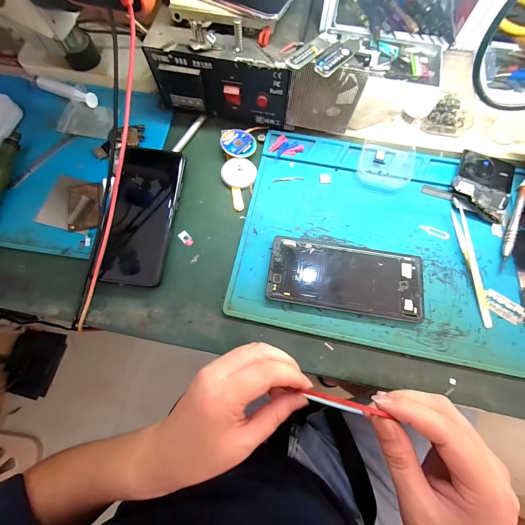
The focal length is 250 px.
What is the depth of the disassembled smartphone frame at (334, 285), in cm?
27.4
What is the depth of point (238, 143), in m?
0.32
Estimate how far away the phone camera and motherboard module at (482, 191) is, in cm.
31.0
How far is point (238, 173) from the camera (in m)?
0.31
